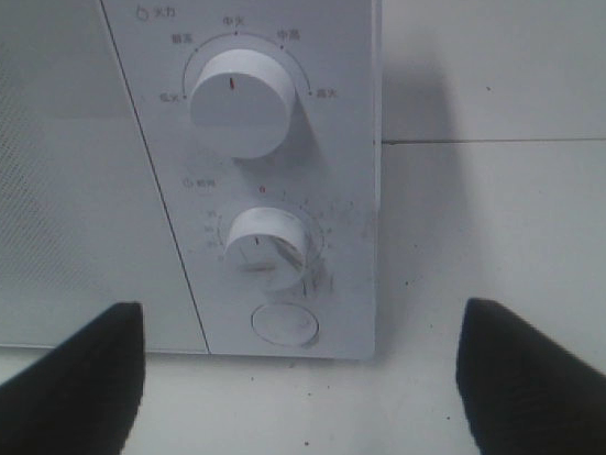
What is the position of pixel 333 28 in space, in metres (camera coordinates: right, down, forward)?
(0.011, -0.068, 0.185)

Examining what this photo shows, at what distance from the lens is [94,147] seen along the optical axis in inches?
9.06

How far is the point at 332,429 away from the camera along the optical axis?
299mm

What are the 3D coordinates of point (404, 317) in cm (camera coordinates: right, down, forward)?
(6.4, 5.6, 35.2)

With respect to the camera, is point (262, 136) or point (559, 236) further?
point (559, 236)

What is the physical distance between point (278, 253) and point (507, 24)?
602 mm

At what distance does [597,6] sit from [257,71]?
2.347ft

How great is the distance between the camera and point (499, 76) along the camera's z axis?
1.936 feet

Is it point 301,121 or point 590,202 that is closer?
point 301,121

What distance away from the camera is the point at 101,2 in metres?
0.19

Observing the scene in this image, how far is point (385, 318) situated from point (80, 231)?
0.19 metres

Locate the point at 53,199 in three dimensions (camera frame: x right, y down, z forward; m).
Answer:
(-0.114, -0.013, 0.253)

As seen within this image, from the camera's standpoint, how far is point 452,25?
0.71m

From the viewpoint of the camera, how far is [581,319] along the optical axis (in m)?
0.34

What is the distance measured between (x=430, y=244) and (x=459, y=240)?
0.069ft

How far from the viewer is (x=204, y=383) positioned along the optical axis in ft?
1.07

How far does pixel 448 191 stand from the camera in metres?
0.45

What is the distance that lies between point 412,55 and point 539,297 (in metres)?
0.39

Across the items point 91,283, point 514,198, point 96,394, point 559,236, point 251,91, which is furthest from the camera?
point 514,198

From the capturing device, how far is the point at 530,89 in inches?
22.11

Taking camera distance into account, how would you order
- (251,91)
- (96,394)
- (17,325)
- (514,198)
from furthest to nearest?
(514,198) → (17,325) → (251,91) → (96,394)

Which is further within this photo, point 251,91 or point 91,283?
point 91,283

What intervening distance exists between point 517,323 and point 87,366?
7.7 cm
